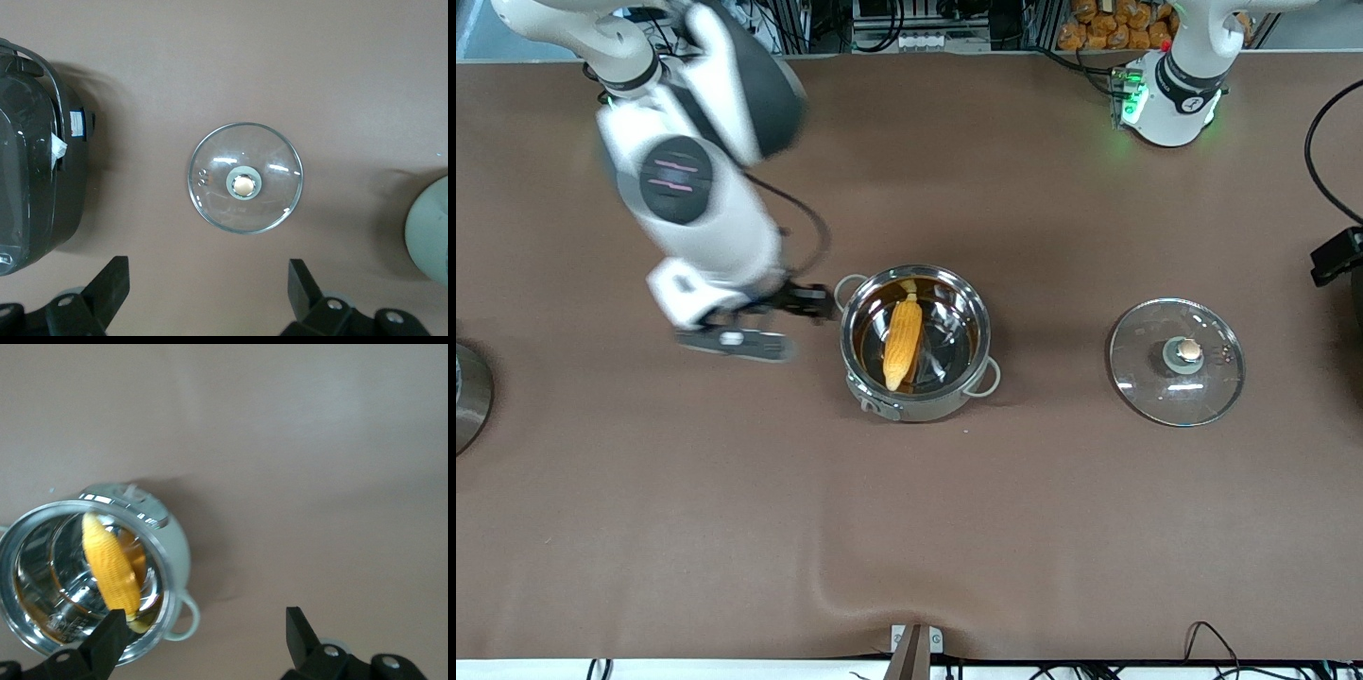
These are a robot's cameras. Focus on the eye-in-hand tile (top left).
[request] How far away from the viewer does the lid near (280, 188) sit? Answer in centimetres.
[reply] Roughly 57.5 cm.
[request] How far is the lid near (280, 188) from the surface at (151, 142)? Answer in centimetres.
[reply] Roughly 28.9 cm.
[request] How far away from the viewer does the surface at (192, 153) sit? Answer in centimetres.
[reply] Roughly 57.4 cm.
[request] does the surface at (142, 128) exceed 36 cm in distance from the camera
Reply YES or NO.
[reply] YES.
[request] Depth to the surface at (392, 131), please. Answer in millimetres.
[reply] Roughly 545 mm.
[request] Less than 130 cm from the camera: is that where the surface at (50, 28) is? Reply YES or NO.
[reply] YES.
